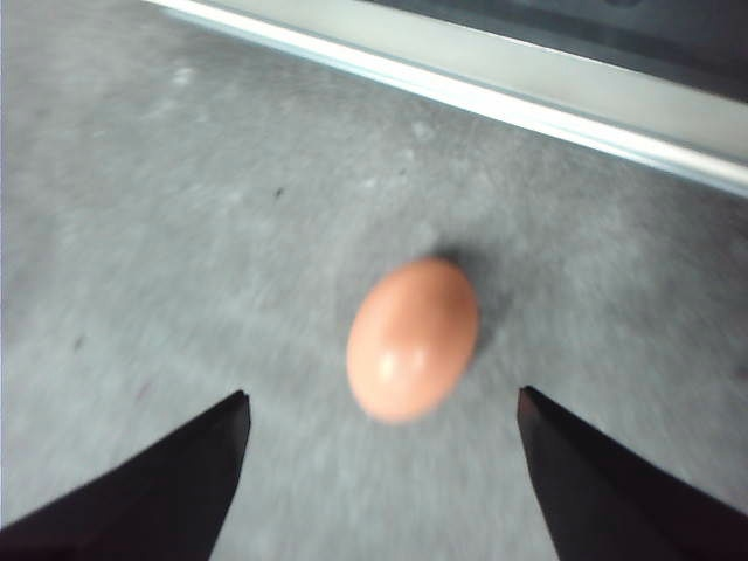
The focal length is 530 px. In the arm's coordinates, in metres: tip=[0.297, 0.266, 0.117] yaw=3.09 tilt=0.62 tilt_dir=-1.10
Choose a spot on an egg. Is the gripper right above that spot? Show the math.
Egg: pixel (414, 330)
Spot straight below the gripper: (445, 392)
Gap right in the picture: about -0.009 m
Gap up in the picture: about 0.021 m
Picture right, in the arm's axes = (cos(yaw), sin(yaw)) = (cos(3.09), sin(3.09)) = (-0.999, 0.052)
Picture up, in the arm's axes = (-sin(yaw), cos(yaw)) = (-0.052, -0.999)
Move = gap right * picture right + gap up * picture up = -0.009 * (-0.999, 0.052) + 0.021 * (-0.052, -0.999) = (0.008, -0.021) m
New position = tip + move = (0.297, 0.266) + (0.008, -0.021) = (0.305, 0.245) m
Distance to move = sqrt(0.008^2 + (-0.021)^2) = 0.022 m
Lined up (within 0.02 m)? 0.022 >= 0.02, so no
